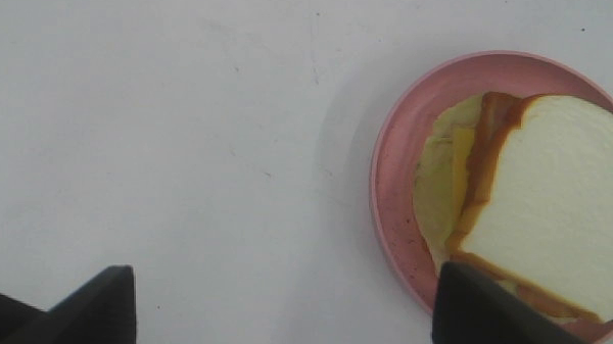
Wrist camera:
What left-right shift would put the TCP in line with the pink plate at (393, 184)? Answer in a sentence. In the left-right direction, the pink plate at (393, 184) is displaced from the claw by 82 millimeters to the right.
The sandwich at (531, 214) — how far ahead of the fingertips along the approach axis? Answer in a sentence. In the gripper's forward direction, the gap from the tips to the sandwich at (531, 214) measures 187 millimeters.
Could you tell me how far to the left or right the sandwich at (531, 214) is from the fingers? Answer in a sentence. Laterally, the sandwich at (531, 214) lies away from the gripper tips by 159 millimeters to the right.
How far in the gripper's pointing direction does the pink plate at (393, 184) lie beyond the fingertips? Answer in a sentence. The axial distance from the jaws to the pink plate at (393, 184) is 233 millimeters.
